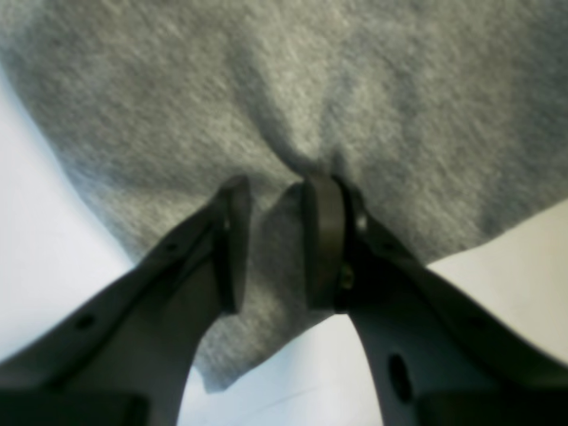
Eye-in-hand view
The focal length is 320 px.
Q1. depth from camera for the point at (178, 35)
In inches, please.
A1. 4.2 in or so.

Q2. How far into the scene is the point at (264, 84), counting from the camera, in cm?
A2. That's 11.0 cm.

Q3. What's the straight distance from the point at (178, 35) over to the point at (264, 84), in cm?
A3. 3.3 cm or so.

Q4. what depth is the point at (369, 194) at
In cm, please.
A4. About 11.6 cm.

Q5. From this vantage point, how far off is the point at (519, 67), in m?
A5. It's roughly 0.112 m from the lens.

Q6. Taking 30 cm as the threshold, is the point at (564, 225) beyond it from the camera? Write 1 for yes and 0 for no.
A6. 0

